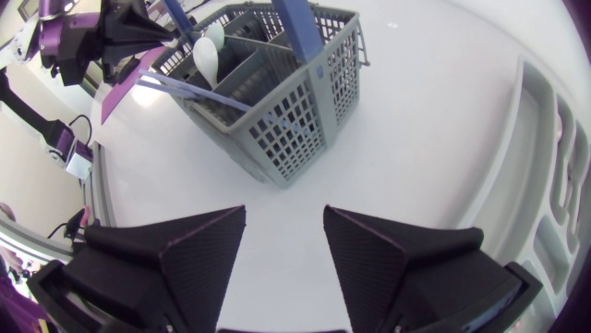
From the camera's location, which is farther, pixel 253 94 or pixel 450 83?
pixel 450 83

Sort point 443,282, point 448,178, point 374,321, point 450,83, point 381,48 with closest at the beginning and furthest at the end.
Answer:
point 443,282 → point 374,321 → point 448,178 → point 450,83 → point 381,48

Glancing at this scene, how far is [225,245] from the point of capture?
8.2 centimetres

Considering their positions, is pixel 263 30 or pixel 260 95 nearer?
pixel 260 95

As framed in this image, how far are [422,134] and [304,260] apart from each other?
184mm

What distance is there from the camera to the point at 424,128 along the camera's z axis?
20.3 cm

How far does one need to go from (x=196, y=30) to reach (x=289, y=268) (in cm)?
32.3

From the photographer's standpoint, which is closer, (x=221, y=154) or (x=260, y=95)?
(x=260, y=95)

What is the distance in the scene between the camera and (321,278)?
0.17m

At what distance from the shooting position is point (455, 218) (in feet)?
0.49

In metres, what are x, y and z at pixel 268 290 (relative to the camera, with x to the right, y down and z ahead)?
(-0.018, 0.131, 0.174)

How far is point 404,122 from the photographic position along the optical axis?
0.703ft

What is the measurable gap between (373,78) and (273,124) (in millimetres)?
192

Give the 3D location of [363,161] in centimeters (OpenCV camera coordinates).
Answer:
(7.9, 0.6, 20.9)

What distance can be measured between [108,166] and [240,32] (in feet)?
1.39

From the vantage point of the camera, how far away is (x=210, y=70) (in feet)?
0.58

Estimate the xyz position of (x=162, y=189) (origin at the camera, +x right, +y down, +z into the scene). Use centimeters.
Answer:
(-18.8, 5.0, 27.3)

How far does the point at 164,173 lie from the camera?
11.24 inches

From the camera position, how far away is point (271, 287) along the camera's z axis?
0.17m

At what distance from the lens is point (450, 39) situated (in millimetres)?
255

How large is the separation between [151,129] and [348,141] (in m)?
0.36

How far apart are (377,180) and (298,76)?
0.13 meters

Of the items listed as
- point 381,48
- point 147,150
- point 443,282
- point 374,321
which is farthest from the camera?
point 147,150
